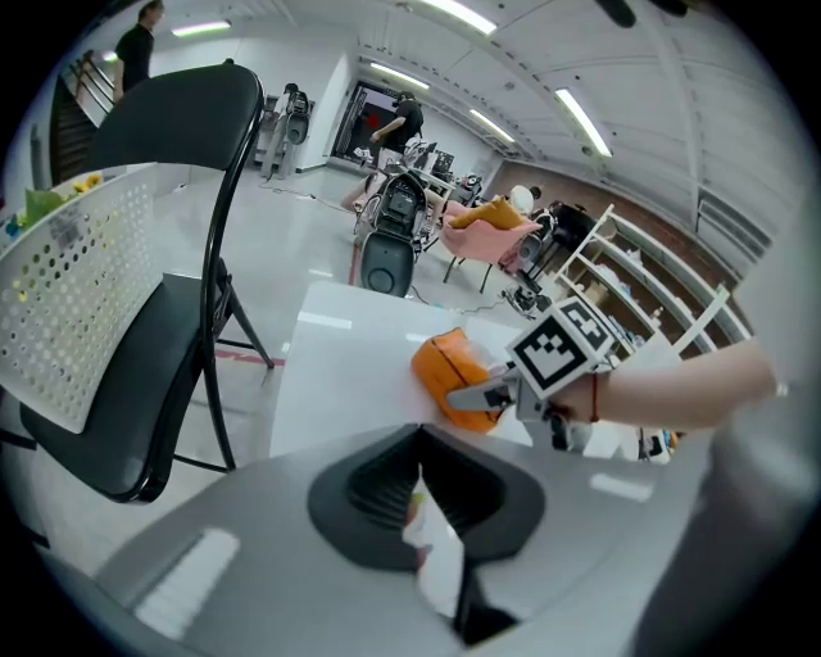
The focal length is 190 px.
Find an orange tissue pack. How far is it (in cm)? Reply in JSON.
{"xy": [445, 363], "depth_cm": 25.7}
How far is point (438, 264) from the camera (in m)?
1.909
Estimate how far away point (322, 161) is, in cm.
350.0
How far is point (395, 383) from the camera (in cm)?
28.1
